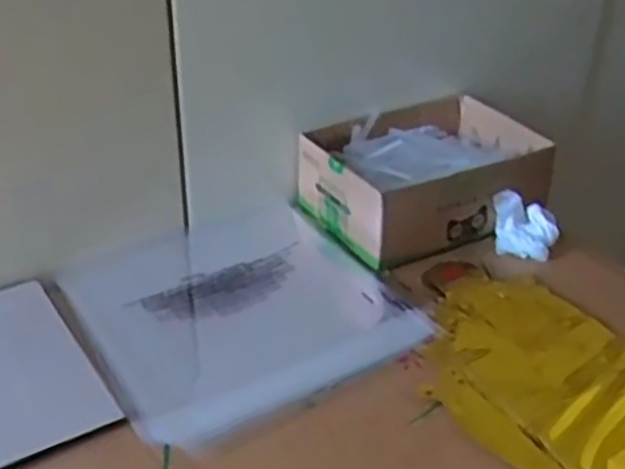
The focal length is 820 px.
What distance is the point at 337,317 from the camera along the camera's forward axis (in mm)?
596

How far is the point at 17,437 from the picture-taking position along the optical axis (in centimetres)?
49.9

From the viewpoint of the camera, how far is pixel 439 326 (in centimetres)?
58.1

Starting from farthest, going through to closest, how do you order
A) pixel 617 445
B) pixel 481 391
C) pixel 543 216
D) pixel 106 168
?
pixel 106 168
pixel 543 216
pixel 481 391
pixel 617 445

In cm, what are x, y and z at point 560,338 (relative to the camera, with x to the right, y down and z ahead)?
(17.7, 7.5, 58.2)

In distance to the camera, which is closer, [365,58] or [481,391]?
[481,391]

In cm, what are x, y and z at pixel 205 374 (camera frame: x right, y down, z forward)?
(-7.0, 9.2, 54.4)

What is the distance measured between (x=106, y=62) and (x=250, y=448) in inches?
15.39

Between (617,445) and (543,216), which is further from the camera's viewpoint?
(543,216)

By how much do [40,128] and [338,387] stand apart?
373 millimetres

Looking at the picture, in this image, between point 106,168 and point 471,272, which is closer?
point 471,272

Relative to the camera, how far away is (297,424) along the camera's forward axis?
515 mm

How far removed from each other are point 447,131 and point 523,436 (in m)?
0.358

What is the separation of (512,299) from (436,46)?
0.300 meters

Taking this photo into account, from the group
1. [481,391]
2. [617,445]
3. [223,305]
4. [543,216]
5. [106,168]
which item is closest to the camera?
[617,445]

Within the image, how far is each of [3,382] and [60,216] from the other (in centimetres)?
24.4

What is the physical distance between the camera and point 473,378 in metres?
0.545

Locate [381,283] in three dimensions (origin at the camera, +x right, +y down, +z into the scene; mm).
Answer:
(53, 38, 633)

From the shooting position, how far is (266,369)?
0.552 metres

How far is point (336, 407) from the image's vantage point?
1.735 ft

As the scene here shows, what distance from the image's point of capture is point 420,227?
2.155 ft

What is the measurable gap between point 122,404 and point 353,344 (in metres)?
0.160

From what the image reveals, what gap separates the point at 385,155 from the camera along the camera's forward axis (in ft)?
2.280
